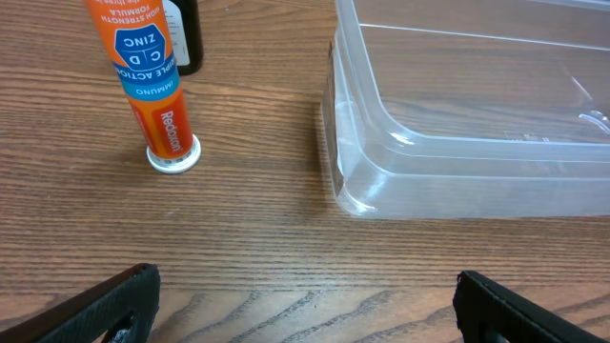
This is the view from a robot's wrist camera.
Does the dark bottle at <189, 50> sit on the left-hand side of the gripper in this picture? Yes.
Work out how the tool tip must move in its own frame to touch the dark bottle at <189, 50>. 8.9 cm to the left; 5.2 cm up; 17.9 cm forward.
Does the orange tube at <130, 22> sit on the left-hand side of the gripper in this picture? Yes.
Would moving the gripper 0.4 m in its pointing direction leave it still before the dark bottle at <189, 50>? No.
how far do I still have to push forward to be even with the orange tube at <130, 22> ~6.0 cm.
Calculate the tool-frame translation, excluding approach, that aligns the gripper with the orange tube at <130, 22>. 6.7 cm to the left; 7.2 cm up.
